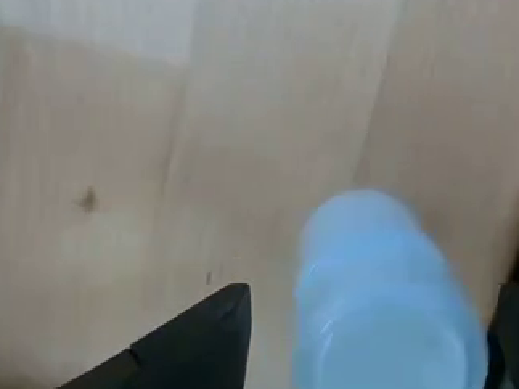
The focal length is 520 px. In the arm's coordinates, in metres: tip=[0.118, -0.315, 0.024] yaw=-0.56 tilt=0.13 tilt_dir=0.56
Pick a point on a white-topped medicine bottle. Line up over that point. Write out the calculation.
White-topped medicine bottle: pixel (386, 335)
Going straight down, the gripper lands at: (371, 309)
Error right in the picture ≈ -0.002 m
Error up in the picture ≈ 0.007 m, ignoring height (the point only appears below the landing spot because of the viewpoint)
Picture right, in the arm's axes = (cos(yaw), sin(yaw)) = (cos(-0.56), sin(-0.56)) = (0.847, -0.531)
Picture up, in the arm's axes = (-sin(yaw), cos(yaw)) = (0.531, 0.847)
Move = error right × picture right + error up × picture up = -0.002 × (0.847, -0.531) + 0.007 × (0.531, 0.847) = (0.002, 0.007) m
Goal = tip + move = (0.118, -0.315) + (0.002, 0.007) = (0.120, -0.308) m
Length of the move = √(0.002² + 0.007²) = 0.007 m
Lined up before the move (within 0.02 m)? 0.007 < 0.02, so yes
